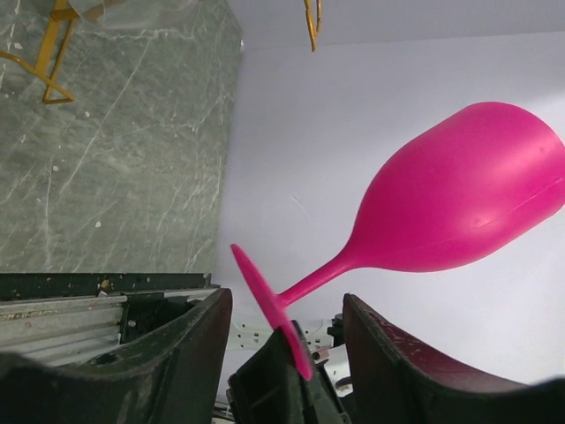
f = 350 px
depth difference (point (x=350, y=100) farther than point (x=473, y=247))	73.1cm
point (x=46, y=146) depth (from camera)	43.9cm
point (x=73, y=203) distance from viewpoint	48.8cm
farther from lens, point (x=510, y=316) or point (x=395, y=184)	Point (x=510, y=316)
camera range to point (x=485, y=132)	18.2cm
